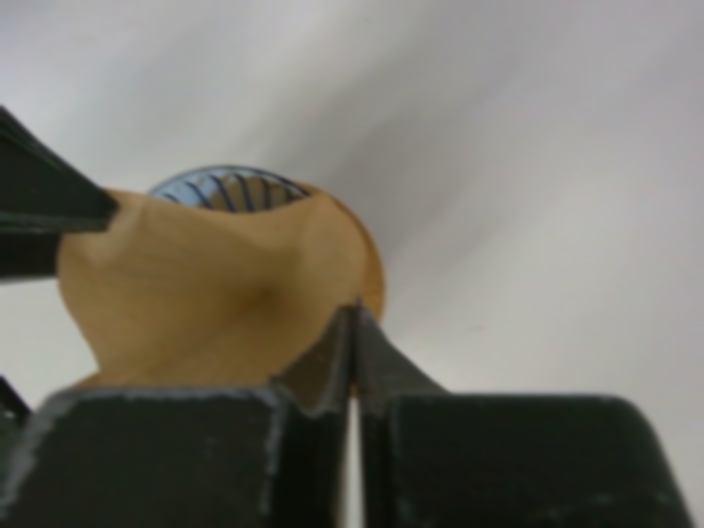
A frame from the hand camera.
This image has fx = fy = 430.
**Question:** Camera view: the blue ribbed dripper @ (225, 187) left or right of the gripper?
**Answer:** left

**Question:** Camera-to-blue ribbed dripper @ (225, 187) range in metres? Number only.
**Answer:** 0.166

